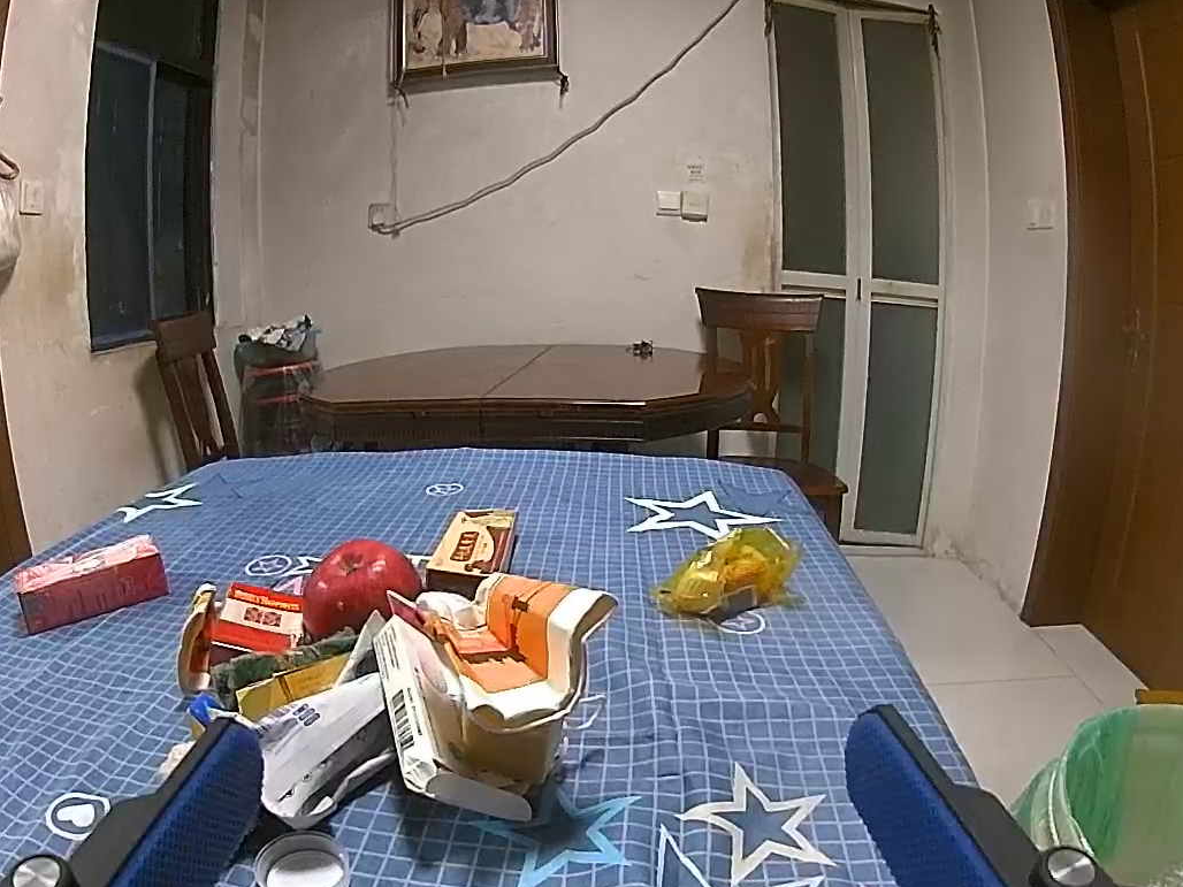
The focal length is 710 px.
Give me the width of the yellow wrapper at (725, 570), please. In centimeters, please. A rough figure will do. 5 centimeters
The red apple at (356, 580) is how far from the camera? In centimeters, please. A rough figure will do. 41 centimeters
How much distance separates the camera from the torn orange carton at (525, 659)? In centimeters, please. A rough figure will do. 31 centimeters
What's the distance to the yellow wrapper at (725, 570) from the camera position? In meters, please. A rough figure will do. 0.47 meters
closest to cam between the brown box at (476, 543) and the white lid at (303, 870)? the white lid
